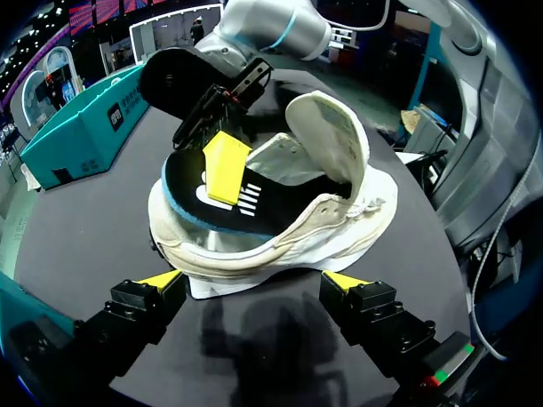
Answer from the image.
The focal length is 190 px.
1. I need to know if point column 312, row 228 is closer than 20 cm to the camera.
Yes
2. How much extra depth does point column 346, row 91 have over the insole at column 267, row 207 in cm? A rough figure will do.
Roughly 265 cm
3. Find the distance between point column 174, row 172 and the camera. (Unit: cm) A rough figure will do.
Roughly 9 cm
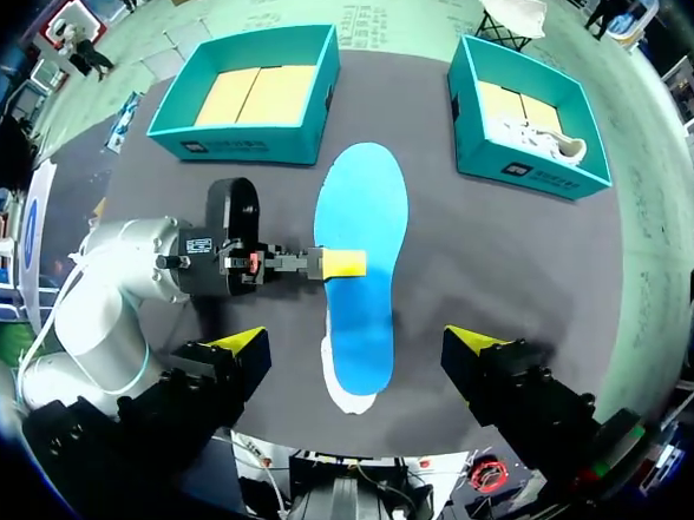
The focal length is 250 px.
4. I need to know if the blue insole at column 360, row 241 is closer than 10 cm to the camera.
No
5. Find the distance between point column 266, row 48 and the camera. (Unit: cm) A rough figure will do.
Roughly 42 cm
